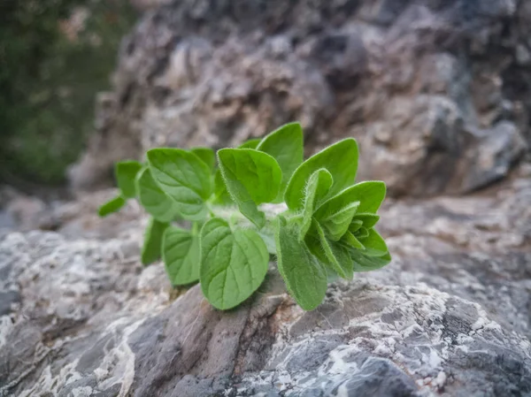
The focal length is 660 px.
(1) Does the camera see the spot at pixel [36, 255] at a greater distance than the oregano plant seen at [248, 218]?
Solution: yes
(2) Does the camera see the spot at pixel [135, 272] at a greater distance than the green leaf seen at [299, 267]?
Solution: yes
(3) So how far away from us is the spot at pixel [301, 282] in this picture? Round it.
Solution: 15 cm
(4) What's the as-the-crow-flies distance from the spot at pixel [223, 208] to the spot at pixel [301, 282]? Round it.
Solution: 3 cm
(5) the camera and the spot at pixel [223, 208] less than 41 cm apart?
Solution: yes
